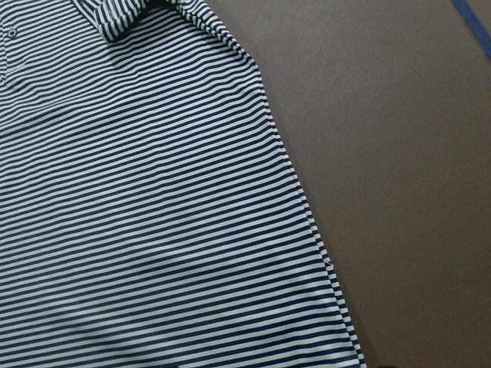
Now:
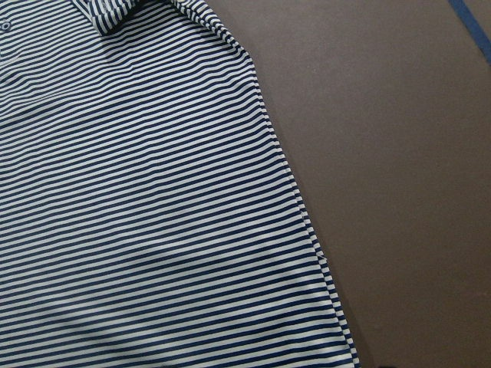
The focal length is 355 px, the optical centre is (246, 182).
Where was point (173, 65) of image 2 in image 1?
[178, 72]
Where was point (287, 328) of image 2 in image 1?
[295, 334]
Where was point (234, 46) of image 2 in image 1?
[240, 53]
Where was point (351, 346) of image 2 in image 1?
[359, 352]
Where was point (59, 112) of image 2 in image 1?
[66, 119]
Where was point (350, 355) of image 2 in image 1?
[357, 360]
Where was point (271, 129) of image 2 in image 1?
[278, 136]
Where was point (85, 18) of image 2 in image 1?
[91, 25]
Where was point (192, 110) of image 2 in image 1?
[198, 116]
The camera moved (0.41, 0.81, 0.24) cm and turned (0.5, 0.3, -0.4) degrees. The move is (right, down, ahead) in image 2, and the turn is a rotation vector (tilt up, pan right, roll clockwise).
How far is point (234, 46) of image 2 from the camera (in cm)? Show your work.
Same point in image 1: (240, 53)
Lens distortion: small
Without the rotation = (240, 53) rotated by (-0.5, -0.3, 0.4) degrees = (239, 56)
Disparity in y = 56 − 46 = 10 px
Pixels from centre = 56 − 182 = -126 px
Depth = (focal length × move down − pixels from centre × move ahead) ÷ disparity = (355 × 0.81 − (-126) × 0.24) ÷ 10 = (287.55 − (-30.24)) ÷ 10 = 317.79 ÷ 10 = 31.8 cm
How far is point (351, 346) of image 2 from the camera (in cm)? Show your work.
Same point in image 1: (359, 352)
Lens distortion: small
Without the rotation = (359, 352) rotated by (-0.5, -0.3, 0.4) degrees = (356, 356)
Disparity in y = 356 − 346 = 10 px
Pixels from centre = 356 − 182 = 174 px
Depth = (focal length × move down − pixels from centre × move ahead) ÷ disparity = (355 × 0.81 − 174 × 0.24) ÷ 10 = (287.55 − 41.76) ÷ 10 = 245.79 ÷ 10 = 24.6 cm
